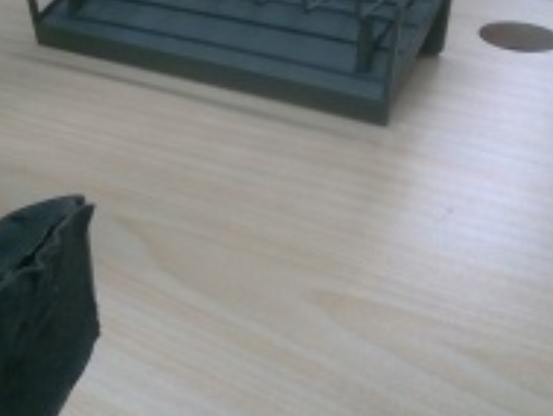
### how much further back is the spot at pixel [54, 89] compared to the spot at pixel [343, 183]
7.1 cm

### the depth at the spot at pixel [112, 273]?
22.0 cm

### Camera distance of the spot at pixel [232, 329]?
20.1 cm

